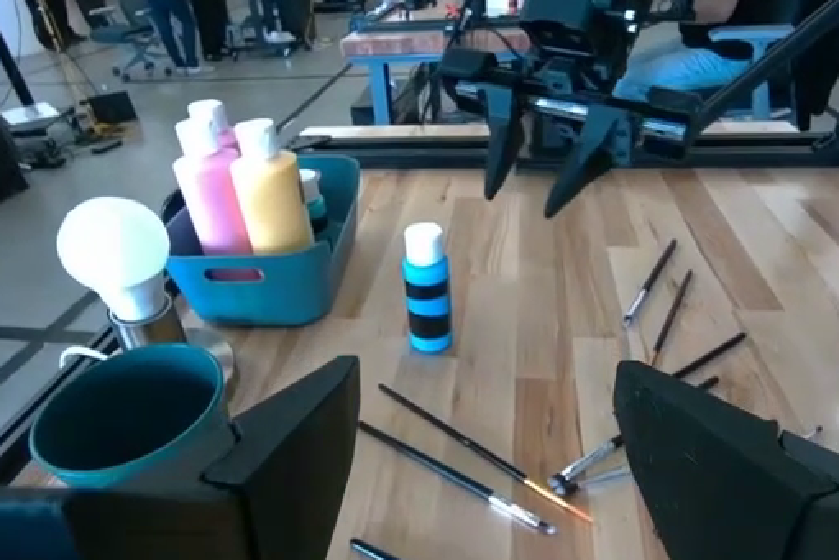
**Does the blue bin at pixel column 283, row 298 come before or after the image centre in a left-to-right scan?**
before

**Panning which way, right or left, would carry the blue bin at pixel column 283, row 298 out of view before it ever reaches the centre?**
right

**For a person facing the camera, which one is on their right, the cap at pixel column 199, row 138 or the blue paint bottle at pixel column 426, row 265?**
the cap

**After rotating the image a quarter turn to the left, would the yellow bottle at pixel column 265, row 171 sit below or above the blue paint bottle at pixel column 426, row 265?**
below

